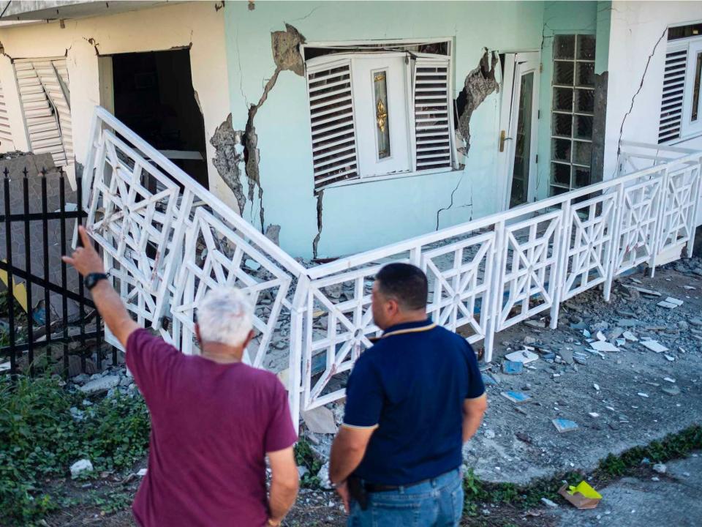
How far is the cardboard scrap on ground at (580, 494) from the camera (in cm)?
471.1
